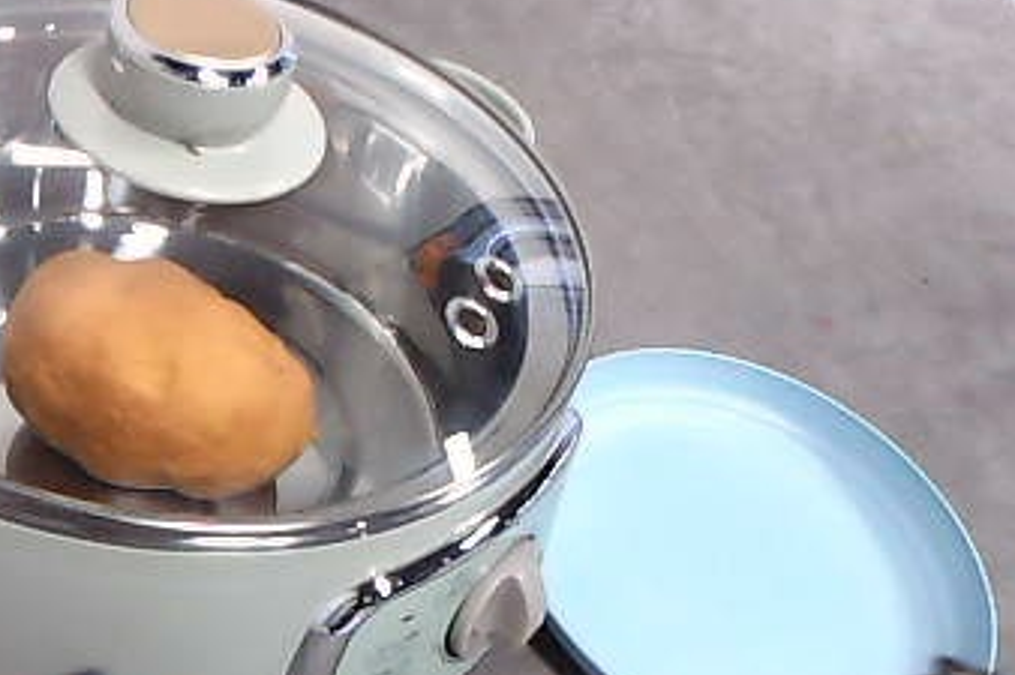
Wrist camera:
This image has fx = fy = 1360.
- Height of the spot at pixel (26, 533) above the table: 0.133 metres
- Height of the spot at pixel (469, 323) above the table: 0.103 metres
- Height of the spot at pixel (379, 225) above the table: 0.097 metres
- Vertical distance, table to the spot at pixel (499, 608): 0.086 metres
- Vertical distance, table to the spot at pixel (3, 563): 0.122 metres
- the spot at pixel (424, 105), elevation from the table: 0.131 metres
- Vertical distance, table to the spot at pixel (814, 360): 0.000 metres
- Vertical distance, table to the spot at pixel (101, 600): 0.116 metres
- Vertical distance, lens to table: 0.383 metres
